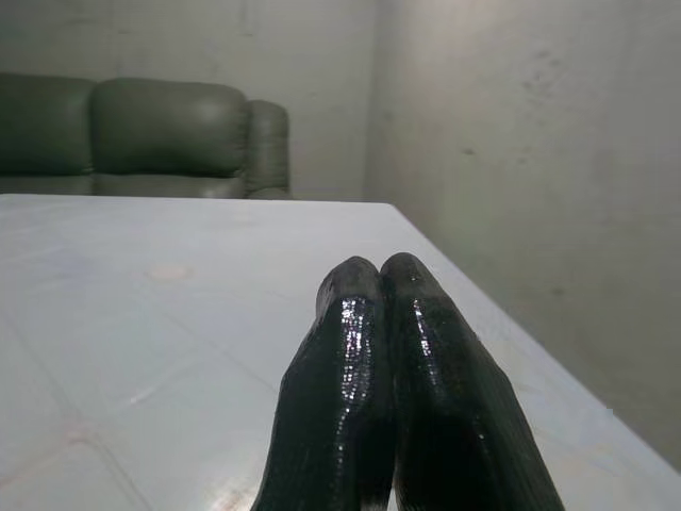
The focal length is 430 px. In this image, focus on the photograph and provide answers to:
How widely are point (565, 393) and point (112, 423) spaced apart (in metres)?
0.327

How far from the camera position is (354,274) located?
0.087 meters

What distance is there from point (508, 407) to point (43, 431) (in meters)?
0.296

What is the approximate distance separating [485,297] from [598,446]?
0.759 feet

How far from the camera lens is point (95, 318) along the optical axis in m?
0.393

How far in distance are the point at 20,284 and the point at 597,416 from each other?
1.768ft

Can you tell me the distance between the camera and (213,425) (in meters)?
0.276

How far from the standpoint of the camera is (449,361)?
6.4 cm

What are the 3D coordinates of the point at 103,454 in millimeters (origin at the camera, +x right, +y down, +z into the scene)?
(-135, 116, 247)

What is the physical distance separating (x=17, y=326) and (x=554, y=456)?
1.407ft

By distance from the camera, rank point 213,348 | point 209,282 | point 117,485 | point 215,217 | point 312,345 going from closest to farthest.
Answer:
point 312,345 → point 117,485 → point 213,348 → point 209,282 → point 215,217

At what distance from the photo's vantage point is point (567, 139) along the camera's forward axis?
77.6 cm

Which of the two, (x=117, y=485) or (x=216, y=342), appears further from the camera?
(x=216, y=342)

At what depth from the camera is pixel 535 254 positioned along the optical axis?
82.9 centimetres

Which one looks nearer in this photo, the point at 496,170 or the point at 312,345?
the point at 312,345

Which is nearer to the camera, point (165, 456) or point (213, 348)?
point (165, 456)

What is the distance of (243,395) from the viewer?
30.6 centimetres

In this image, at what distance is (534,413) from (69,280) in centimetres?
46.5

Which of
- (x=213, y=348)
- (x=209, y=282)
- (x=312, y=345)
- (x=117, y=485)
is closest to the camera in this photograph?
(x=312, y=345)

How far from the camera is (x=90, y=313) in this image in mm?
401

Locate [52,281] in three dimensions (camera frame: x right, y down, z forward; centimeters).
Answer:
(-30.5, 3.3, 45.9)

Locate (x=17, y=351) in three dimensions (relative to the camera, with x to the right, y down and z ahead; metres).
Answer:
(-0.250, 0.079, 0.336)

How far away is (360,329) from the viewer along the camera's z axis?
0.068 m
